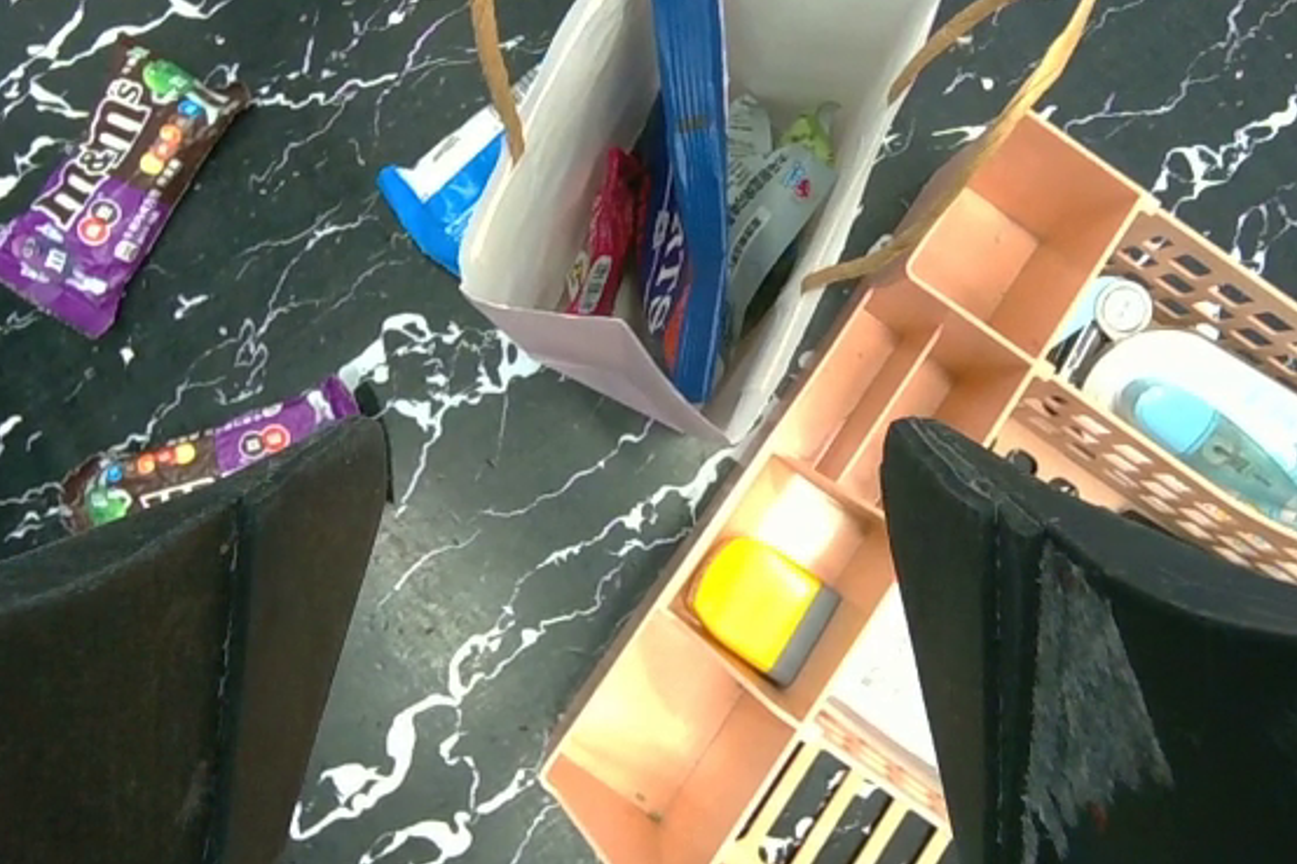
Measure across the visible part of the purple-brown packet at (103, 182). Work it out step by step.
Physical size ≈ 11.8 cm
Endpoints: (31, 300), (175, 66)
Size in pixels = √((175 − 31)² + (300 − 66)²) = 275 px
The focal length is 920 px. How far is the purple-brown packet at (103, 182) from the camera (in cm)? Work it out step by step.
Depth = focal length × physical size ÷ size in pixels = 920 × 11.8 ÷ 275 = 39.5 cm
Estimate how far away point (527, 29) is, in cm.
43.9
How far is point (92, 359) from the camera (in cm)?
40.7
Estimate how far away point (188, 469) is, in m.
0.38
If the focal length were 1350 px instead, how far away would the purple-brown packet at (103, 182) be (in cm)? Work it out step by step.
Depth = focal length × physical size ÷ size in pixels = 1350 × 11.8 ÷ 275 = 57.9 cm
